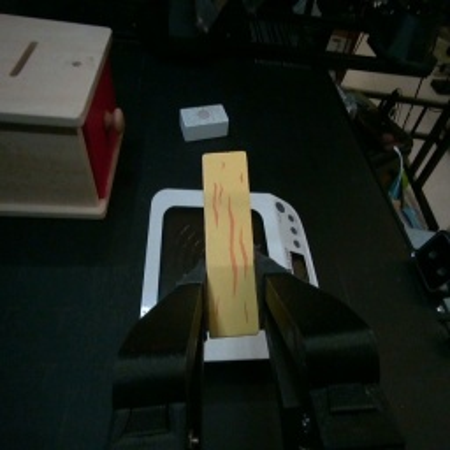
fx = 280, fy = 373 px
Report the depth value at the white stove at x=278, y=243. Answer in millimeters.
295 millimeters
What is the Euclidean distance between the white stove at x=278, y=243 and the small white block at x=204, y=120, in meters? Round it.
0.20 meters
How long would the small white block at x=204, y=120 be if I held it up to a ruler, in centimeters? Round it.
7 centimeters
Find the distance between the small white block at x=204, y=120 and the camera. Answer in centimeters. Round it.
41 centimeters
